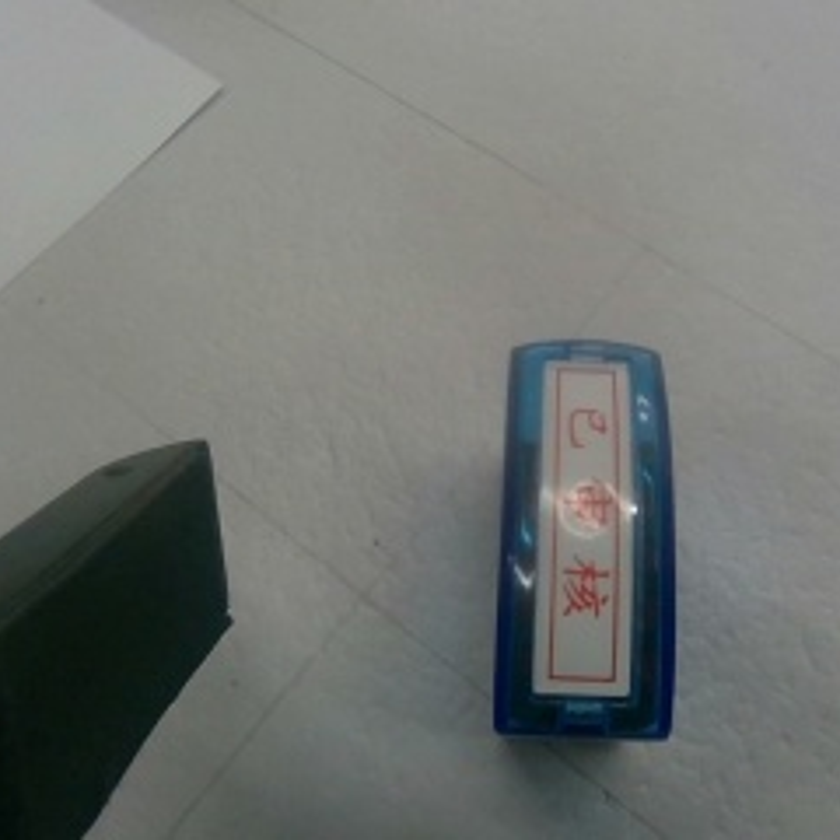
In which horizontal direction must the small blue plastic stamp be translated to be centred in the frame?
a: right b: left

b

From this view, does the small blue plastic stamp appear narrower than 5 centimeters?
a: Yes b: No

a

